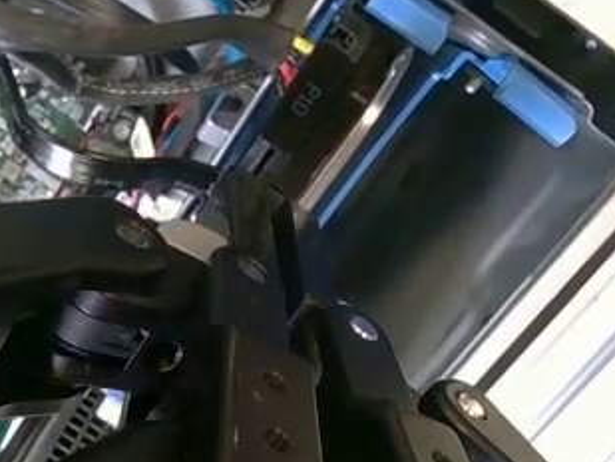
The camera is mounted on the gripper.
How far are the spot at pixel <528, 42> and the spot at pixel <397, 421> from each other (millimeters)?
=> ~92 mm
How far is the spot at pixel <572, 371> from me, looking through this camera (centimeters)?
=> Roughly 35.2 cm from the viewpoint.
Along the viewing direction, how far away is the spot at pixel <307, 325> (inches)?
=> The depth is 4.8 in.
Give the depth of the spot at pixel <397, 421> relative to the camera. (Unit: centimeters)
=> About 9.9 cm.
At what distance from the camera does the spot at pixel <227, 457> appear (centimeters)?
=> 7.8 cm.
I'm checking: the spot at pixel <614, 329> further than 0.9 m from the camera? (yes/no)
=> No.
